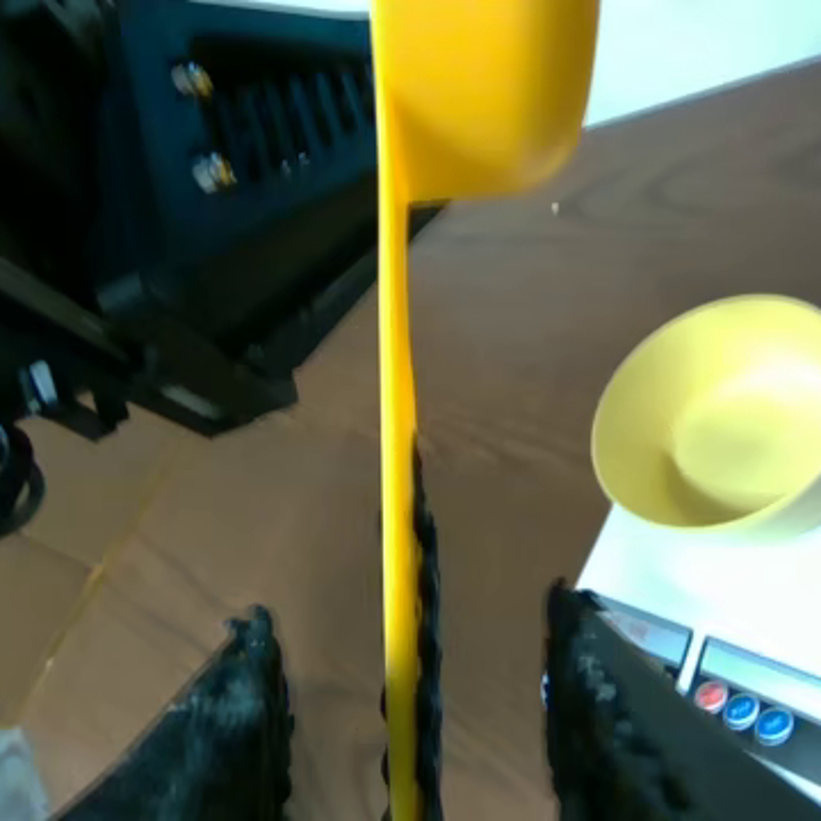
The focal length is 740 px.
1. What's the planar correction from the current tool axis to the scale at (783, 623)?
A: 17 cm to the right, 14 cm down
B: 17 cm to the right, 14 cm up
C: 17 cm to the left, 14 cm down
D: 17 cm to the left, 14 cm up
A
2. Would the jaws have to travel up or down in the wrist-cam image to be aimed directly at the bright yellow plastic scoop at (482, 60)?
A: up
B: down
A
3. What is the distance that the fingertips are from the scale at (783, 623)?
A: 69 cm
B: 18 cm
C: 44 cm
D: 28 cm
D
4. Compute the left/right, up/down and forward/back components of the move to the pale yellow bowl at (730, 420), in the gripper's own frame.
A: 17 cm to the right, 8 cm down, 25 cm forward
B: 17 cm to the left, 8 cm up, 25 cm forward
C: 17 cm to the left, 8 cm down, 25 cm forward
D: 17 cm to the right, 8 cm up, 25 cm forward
A
